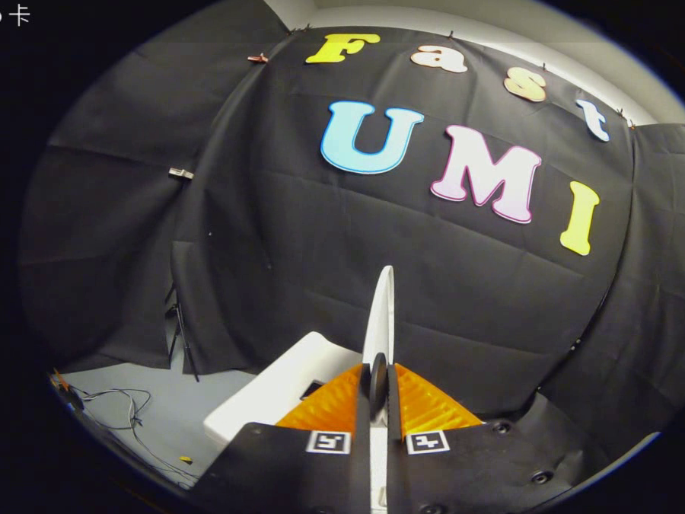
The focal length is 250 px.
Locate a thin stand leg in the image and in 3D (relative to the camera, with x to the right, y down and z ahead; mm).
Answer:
(191, 362), at (-918, 679, 1089)

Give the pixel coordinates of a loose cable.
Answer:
(124,416)

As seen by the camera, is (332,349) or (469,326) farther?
(469,326)

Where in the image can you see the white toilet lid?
[382, 308]

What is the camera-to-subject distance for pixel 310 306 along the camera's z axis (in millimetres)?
927

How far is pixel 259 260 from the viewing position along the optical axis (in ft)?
3.099

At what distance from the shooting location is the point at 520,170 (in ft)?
2.145

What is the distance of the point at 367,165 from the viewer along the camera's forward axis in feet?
2.592

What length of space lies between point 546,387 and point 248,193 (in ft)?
5.644

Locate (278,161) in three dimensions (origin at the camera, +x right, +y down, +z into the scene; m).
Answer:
(-0.261, -0.415, 0.858)

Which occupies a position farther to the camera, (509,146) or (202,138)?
(202,138)

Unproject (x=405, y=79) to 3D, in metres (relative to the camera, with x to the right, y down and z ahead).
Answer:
(0.208, -0.827, 0.706)

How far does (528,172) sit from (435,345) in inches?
32.71

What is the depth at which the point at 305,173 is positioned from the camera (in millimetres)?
845

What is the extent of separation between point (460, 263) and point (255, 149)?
936mm

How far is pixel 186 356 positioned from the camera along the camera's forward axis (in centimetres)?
106.5

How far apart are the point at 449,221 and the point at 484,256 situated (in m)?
0.183

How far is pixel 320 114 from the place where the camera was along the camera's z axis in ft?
2.620

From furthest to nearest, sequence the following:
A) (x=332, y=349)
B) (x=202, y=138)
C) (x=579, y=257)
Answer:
(x=202, y=138) → (x=579, y=257) → (x=332, y=349)

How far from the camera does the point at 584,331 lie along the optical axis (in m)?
0.628
